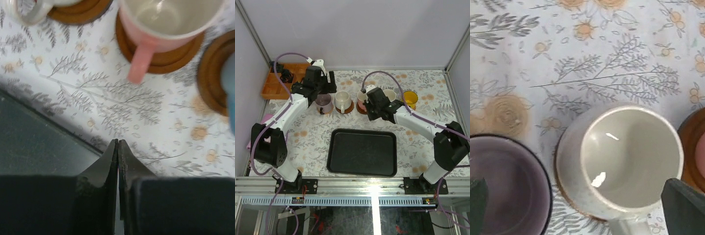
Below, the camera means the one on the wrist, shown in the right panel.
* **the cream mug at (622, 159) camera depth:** 32.8 centimetres
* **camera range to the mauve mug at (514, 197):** 30.3 centimetres
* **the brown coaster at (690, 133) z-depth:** 35.0 centimetres
